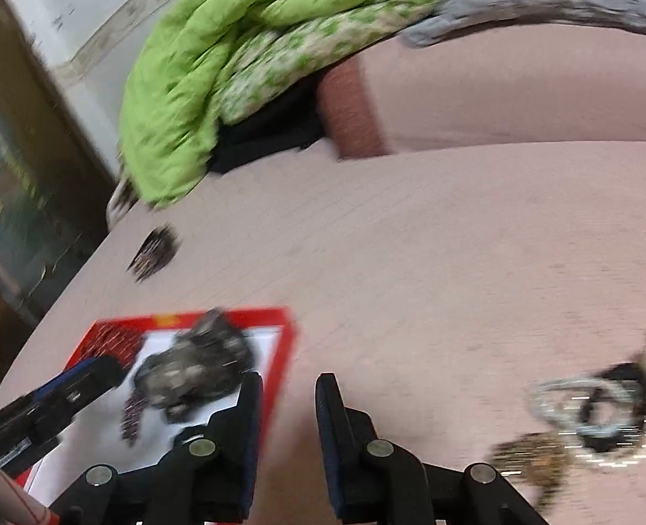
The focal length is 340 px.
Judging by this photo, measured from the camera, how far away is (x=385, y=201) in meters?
0.393

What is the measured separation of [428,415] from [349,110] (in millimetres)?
476

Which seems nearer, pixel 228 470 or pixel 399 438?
pixel 228 470

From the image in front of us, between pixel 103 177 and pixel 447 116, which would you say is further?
pixel 103 177

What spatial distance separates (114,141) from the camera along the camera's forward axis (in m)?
1.003

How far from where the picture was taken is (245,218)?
0.471m

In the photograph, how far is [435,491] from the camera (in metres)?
0.063

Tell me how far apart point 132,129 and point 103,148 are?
50.4cm

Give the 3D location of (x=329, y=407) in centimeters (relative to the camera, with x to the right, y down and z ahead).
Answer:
(0.3, 4.3, 9.4)

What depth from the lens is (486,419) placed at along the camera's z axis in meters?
0.170

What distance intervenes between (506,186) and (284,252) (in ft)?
0.871

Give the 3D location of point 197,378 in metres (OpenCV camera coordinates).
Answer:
(-0.077, 0.071, 0.190)

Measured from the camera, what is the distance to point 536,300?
22.0 cm

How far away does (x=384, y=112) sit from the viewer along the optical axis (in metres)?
0.496

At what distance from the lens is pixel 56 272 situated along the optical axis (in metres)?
0.818

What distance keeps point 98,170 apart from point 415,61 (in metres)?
1.051

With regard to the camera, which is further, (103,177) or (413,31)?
(103,177)

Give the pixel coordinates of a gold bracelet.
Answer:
(527,461)
